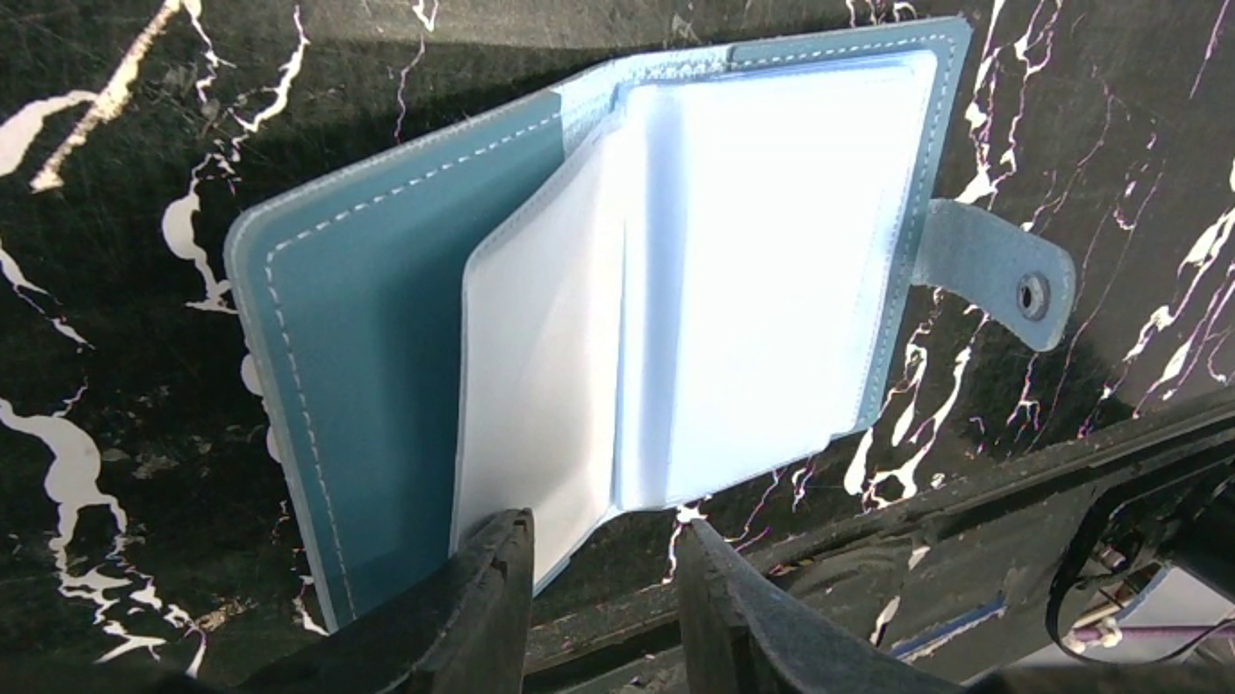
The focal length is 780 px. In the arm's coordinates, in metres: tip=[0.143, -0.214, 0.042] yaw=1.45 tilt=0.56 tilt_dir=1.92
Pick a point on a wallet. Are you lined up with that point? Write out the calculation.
Wallet: pixel (597, 278)
Going straight down, the gripper lands at: (561, 479)
Error right in the image ≈ 0.012 m
Error up in the image ≈ 0.041 m
Image right, in the arm's axes = (cos(yaw), sin(yaw)) = (cos(1.45), sin(1.45)) = (0.121, 0.993)
Image up, in the arm's axes = (-sin(yaw), cos(yaw)) = (-0.993, 0.121)
Move = error right * image right + error up * image up = 0.012 * (0.121, 0.993) + 0.041 * (-0.993, 0.121) = (-0.039, 0.017) m
Goal = tip + move = (0.143, -0.214) + (-0.039, 0.017) = (0.104, -0.197) m
Length of the move = sqrt((-0.039)^2 + 0.017^2) = 0.043 m
Lined up (within 0.02 m)? 0.043 >= 0.02, so no
